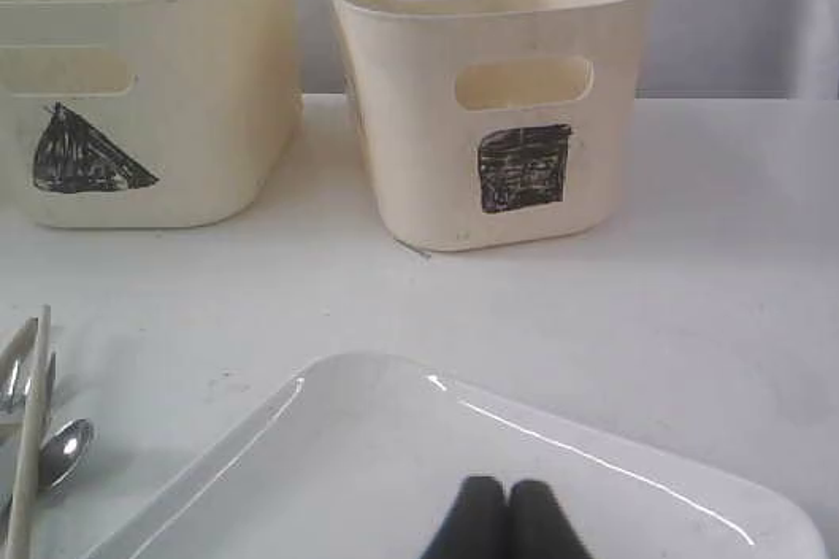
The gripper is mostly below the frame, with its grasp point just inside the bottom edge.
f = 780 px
fingertip distance (the plate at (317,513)):
0.238 metres.
the square bin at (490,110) L-R distance from jaws:
0.006 metres to the left.
Wrist camera up/down from the gripper axis toward the square bin:
Up.
jaw tips to the square bin forward along the approach axis:
0.353 metres.
